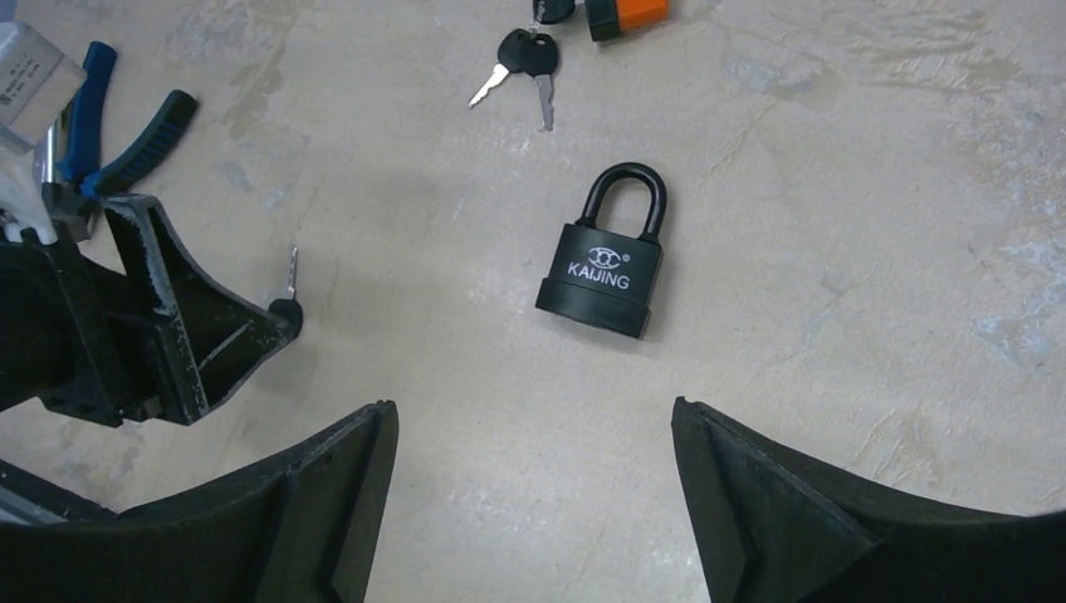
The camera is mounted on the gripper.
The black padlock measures 52mm across.
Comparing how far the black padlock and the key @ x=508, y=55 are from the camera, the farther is the key.
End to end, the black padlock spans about 88mm.
